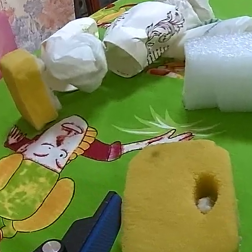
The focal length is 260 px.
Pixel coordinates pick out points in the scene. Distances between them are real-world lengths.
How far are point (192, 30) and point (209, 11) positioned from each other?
0.155 ft

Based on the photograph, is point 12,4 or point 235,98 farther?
point 12,4

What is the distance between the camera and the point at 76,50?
0.199 m

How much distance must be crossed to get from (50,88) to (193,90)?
4.69 inches

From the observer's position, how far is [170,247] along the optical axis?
96mm

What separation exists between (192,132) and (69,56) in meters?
0.111

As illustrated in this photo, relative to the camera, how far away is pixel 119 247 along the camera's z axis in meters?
0.132

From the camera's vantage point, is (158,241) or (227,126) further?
(227,126)

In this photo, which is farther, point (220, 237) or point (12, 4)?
point (12, 4)

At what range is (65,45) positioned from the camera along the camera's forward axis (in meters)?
0.201

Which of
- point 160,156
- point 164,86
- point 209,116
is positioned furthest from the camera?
point 164,86

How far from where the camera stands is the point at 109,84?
0.815 feet

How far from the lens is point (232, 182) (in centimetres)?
10.8

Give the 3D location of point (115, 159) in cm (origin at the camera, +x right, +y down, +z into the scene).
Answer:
(-0.7, 2.3, 18.0)

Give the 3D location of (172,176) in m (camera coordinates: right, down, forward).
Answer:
(0.022, 0.024, 0.121)

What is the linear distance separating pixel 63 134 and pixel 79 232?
132 mm

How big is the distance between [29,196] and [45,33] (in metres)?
0.635

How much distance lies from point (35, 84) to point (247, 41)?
0.162 meters

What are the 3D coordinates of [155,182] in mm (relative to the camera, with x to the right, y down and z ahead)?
(14, 27, 122)

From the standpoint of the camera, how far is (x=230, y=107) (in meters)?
0.174

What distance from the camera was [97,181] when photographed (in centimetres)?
17.0

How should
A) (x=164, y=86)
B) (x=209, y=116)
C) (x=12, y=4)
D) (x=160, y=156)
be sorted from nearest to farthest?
(x=160, y=156)
(x=209, y=116)
(x=164, y=86)
(x=12, y=4)

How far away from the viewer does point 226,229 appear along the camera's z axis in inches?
3.65
